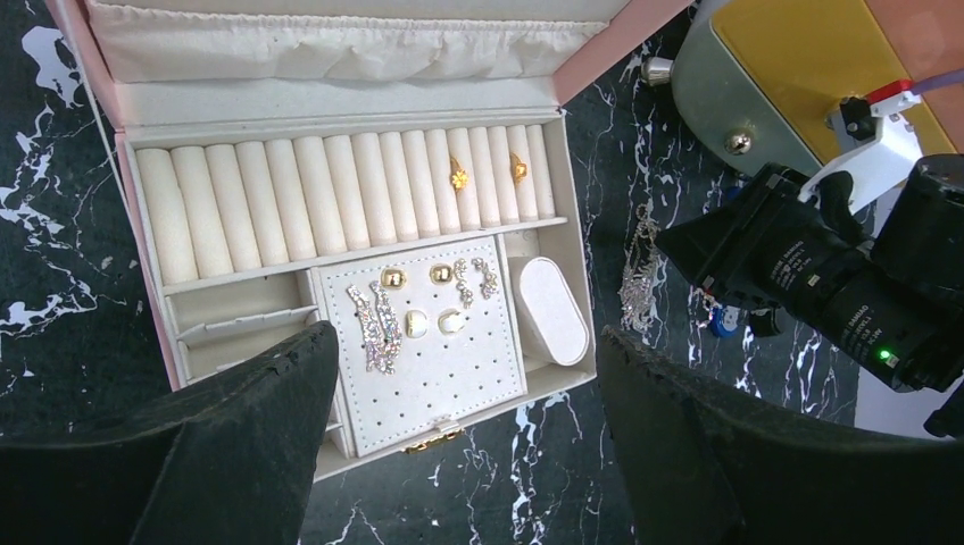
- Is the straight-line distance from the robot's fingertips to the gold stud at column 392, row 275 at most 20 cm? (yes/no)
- Yes
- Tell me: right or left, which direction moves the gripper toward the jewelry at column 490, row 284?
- Right
